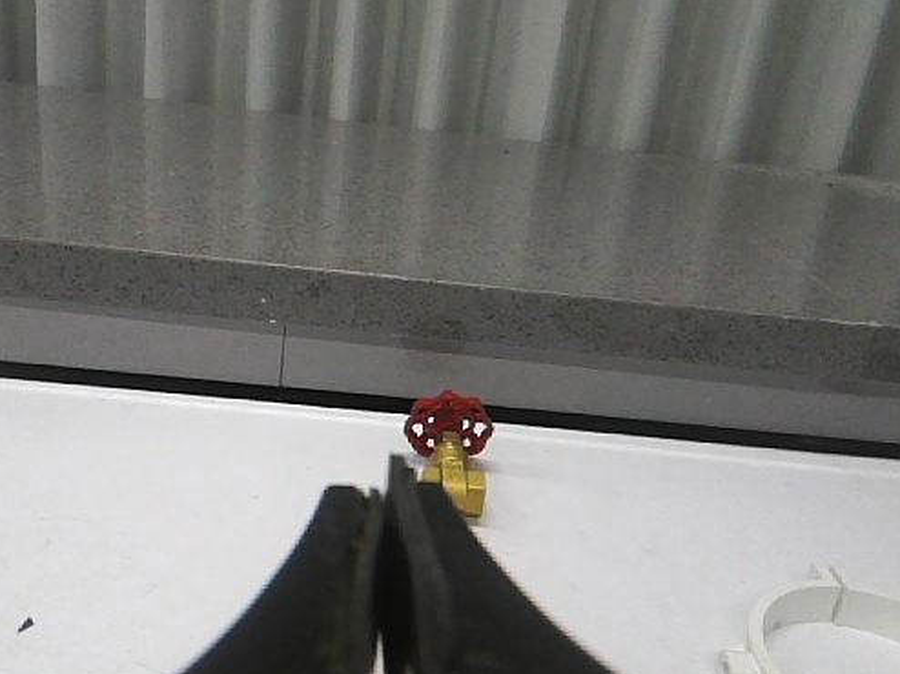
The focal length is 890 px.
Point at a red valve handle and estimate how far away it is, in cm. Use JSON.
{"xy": [461, 414], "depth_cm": 52.2}
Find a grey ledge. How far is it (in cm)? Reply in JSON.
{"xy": [409, 259], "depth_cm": 59.2}
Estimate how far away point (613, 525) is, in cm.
49.5
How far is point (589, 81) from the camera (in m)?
1.13
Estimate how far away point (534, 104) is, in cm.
111.0
